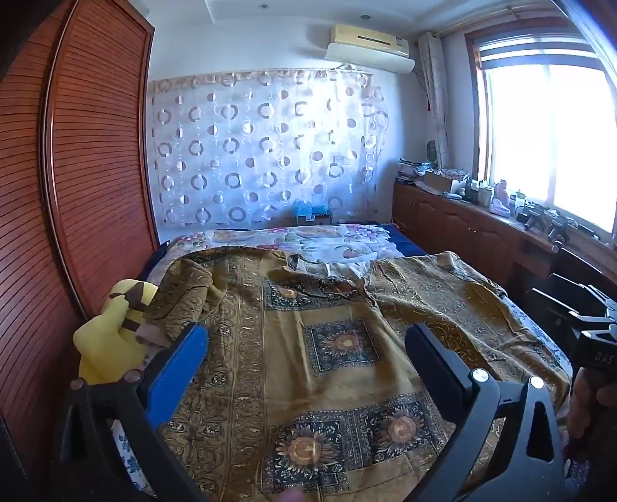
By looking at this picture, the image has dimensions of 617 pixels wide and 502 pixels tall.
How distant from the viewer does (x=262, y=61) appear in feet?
5.03

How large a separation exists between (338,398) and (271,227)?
2.04 metres

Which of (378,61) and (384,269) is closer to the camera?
(384,269)

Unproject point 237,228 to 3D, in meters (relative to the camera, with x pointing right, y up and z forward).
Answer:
(-0.638, 0.272, 2.122)

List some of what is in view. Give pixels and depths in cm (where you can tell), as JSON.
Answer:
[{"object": "floral sheet", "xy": [332, 239], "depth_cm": 136.1}, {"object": "low wooden cabinet", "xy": [463, 228], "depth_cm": 139.9}, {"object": "golden-brown patterned garment", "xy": [339, 294], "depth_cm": 41.1}, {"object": "wooden wardrobe", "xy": [85, 162]}, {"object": "yellow plush toy", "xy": [112, 340], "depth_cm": 33.9}]

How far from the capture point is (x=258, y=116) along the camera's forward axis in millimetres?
1750

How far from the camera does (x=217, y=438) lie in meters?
0.17

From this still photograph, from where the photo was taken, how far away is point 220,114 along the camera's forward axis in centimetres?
167.2

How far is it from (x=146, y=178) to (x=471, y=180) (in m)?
2.33

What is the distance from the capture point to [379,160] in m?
2.10

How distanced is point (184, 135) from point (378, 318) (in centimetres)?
212.3

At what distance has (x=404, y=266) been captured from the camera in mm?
498

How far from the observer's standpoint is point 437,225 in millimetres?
1691

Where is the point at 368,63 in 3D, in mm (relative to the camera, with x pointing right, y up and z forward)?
(571, 1800, 1610)

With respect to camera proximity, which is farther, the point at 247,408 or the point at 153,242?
the point at 153,242

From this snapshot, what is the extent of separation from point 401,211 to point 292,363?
87.93 inches

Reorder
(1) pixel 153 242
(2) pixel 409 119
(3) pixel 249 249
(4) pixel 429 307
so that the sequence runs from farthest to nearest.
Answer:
(2) pixel 409 119
(1) pixel 153 242
(3) pixel 249 249
(4) pixel 429 307

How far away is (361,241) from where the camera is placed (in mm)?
1335
